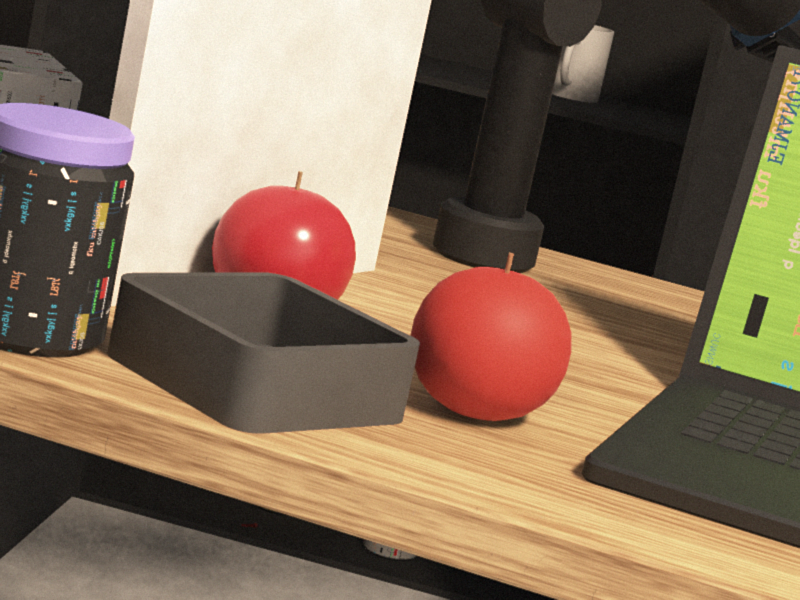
- the jar near (60, 226) depth estimate (inches): 39.8
- foreground pick, the surface at (667, 478) vs the surface at (638, 126): surface at (667, 478)
- est. distance the jar near (60, 226) to the surface at (354, 505) (inches): 7.6
- Euclidean distance the tray near (253, 372) to the surface at (40, 171) (inches): 5.5
- viewer distance to the tray near (253, 372) (inches): 38.6
